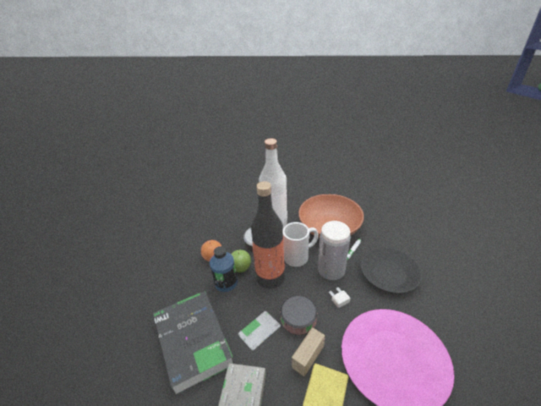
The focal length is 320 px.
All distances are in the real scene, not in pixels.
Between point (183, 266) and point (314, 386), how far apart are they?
47.3 centimetres

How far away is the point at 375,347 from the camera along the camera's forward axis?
0.694 metres

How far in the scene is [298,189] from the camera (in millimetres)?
1170

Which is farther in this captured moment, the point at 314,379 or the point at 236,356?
the point at 236,356

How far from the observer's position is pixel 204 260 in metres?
0.920

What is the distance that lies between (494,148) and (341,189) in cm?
71.9

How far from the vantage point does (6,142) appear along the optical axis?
1.593 meters

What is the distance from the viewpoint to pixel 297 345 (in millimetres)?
709

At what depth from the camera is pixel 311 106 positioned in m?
1.778

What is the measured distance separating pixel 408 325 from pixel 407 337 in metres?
0.029

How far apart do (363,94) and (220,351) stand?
167.2 cm

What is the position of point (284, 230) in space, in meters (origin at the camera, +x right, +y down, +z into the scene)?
(0.037, 0.074, 0.858)

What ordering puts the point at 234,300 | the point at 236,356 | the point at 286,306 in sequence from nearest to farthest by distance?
the point at 236,356 < the point at 286,306 < the point at 234,300

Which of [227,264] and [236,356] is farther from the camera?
[227,264]

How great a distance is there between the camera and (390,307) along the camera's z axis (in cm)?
77.3

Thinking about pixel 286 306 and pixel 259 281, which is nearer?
pixel 286 306

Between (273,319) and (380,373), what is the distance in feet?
0.832

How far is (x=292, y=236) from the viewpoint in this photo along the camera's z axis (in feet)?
2.963

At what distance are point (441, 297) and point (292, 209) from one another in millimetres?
502

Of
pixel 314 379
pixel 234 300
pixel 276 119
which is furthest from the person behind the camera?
pixel 276 119

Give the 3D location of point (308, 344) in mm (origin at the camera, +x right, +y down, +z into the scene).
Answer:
(80, 294, 663)

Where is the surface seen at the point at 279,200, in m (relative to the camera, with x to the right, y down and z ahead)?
(0.025, -0.006, 0.906)

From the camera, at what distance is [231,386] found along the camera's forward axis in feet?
2.041
